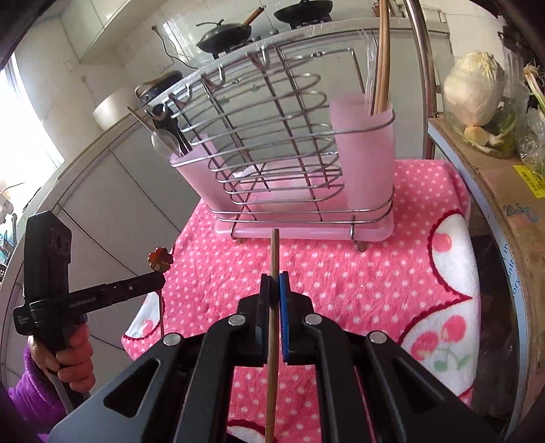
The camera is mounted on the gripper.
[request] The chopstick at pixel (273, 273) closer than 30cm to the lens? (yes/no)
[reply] yes
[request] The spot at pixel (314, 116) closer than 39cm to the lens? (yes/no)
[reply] no
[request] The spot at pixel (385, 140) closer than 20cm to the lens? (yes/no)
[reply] yes
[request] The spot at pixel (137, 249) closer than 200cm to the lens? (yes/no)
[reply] yes
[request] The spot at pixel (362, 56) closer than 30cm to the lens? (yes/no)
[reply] no
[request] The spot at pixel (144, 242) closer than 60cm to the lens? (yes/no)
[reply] no
